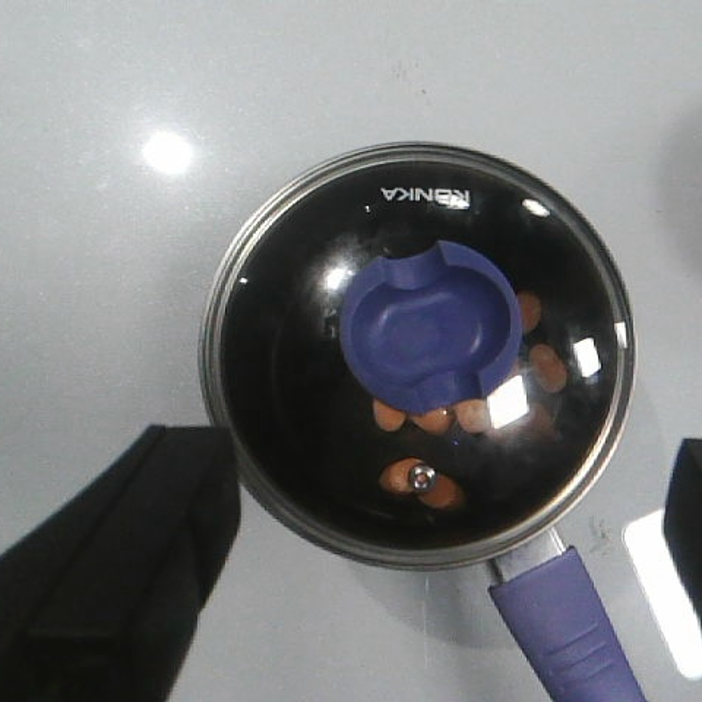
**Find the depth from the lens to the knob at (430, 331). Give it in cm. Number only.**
24.5

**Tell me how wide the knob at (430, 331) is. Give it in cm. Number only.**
6.0

